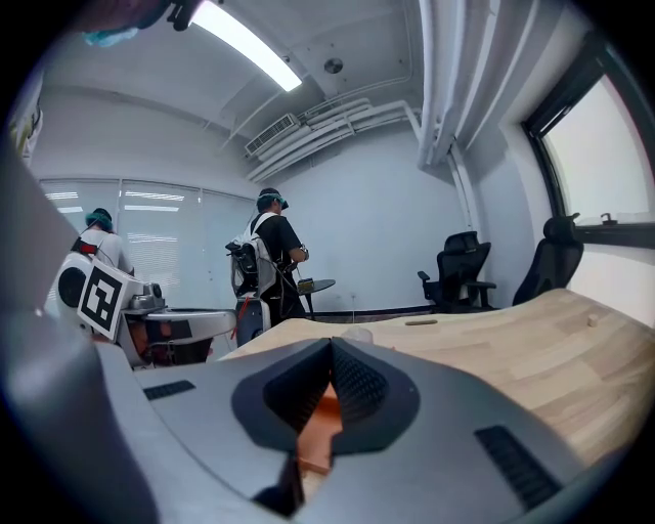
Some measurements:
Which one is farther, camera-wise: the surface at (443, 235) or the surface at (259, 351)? The surface at (443, 235).
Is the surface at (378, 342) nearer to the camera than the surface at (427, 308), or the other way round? The surface at (378, 342).
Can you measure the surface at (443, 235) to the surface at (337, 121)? 6.8 ft.
